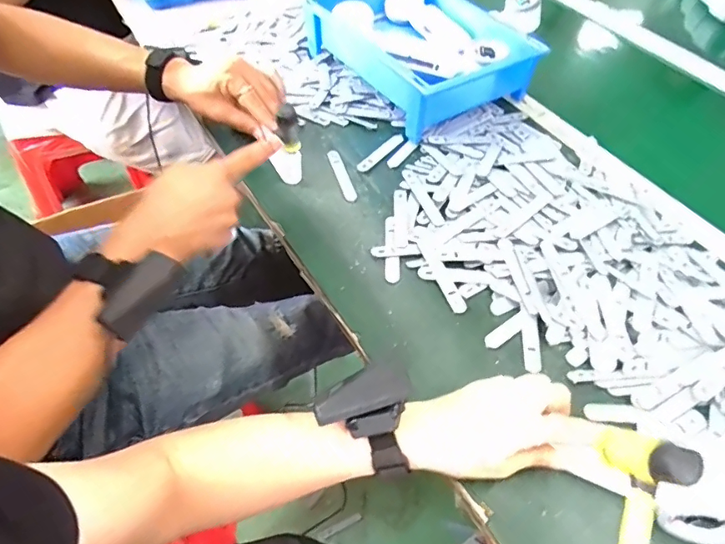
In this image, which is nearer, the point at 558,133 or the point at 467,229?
the point at 467,229

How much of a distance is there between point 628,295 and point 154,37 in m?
0.833

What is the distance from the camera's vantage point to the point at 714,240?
0.574 meters

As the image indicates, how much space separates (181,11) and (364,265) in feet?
2.190

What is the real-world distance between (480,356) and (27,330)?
37.6 centimetres

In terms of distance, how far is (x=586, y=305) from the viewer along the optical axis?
1.570 ft

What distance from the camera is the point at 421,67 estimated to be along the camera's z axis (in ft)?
2.196

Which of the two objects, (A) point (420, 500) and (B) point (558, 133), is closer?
(B) point (558, 133)

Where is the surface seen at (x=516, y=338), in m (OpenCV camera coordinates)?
(0.149, 0.064, 0.476)

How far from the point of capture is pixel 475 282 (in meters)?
0.513

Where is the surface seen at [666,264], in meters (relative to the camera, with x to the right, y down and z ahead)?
(0.320, -0.007, 0.520)

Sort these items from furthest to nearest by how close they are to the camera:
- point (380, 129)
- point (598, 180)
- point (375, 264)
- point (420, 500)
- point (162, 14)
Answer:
point (420, 500) > point (162, 14) > point (380, 129) > point (598, 180) > point (375, 264)

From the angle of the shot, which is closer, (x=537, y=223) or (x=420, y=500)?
(x=537, y=223)

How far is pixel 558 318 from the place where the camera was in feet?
1.556

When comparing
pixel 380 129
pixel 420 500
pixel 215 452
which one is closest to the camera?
pixel 215 452

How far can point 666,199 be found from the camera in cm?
60.9

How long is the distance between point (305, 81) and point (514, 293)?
1.494 ft

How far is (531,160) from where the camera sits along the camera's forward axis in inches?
25.17

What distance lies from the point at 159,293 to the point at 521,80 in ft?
1.837

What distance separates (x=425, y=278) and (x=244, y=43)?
531mm

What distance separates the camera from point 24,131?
1140mm

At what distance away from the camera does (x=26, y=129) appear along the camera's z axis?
44.55 inches

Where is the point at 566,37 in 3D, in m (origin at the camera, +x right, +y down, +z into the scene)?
(0.875, -1.002, 2.112)
